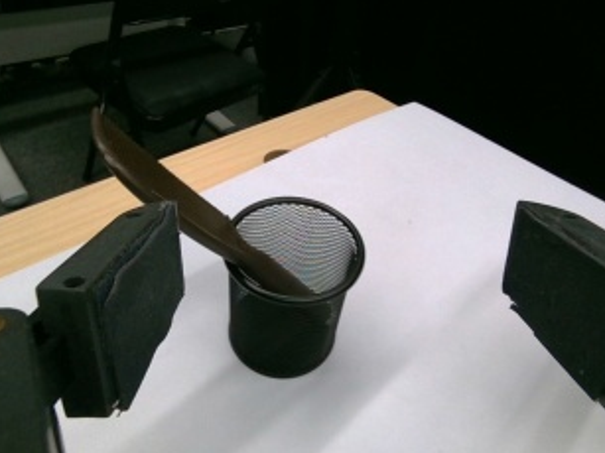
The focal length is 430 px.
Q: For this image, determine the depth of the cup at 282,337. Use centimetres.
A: 27.5
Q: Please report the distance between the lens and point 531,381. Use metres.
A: 0.327
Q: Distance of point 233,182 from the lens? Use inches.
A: 18.2
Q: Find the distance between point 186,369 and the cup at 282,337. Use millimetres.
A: 83
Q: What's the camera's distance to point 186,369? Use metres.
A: 0.308
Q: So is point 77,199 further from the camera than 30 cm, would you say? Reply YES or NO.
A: YES
